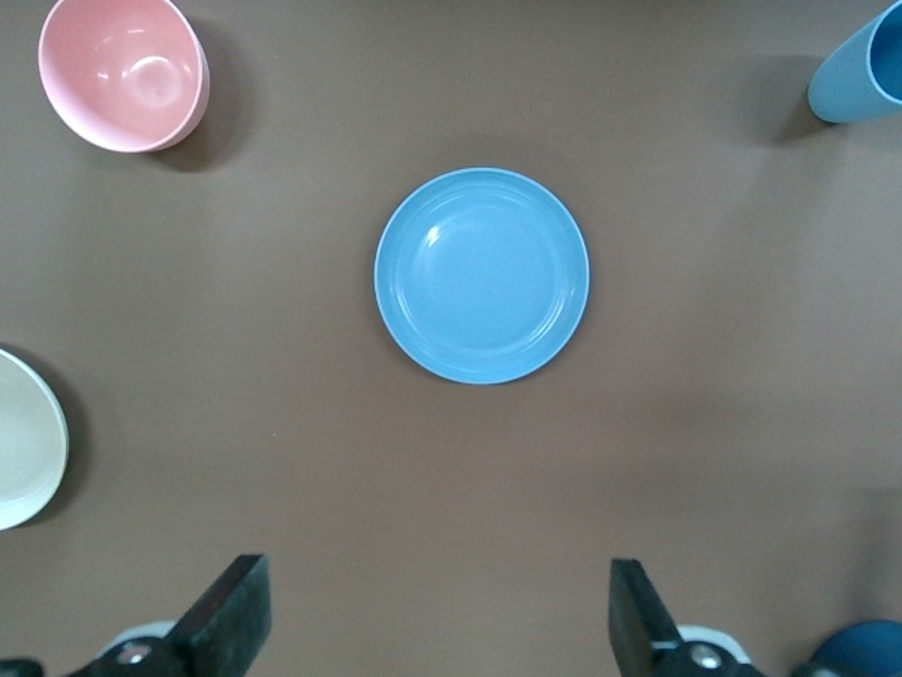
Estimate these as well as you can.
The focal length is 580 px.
left or right the blue plate located at [481, 273]: right
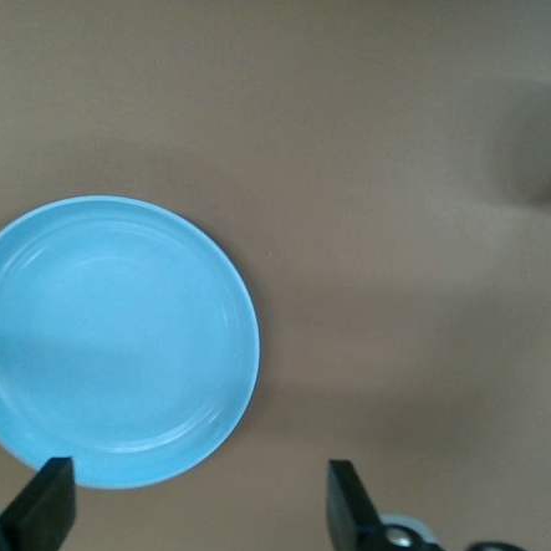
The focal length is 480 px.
left or right the blue plate located at [105, 330]: left
